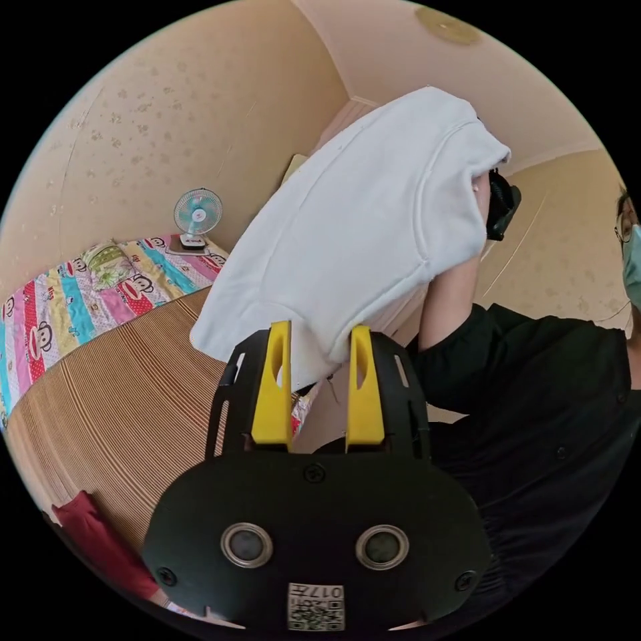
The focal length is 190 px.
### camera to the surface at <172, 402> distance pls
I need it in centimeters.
approximately 52.7cm

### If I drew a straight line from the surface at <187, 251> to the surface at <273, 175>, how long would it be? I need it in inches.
approximately 64.0in

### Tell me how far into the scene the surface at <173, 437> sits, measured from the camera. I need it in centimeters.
approximately 44.3cm

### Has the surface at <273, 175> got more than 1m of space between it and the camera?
yep

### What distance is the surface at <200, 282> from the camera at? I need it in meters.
approximately 1.093m

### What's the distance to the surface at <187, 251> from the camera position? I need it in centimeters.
approximately 127.1cm

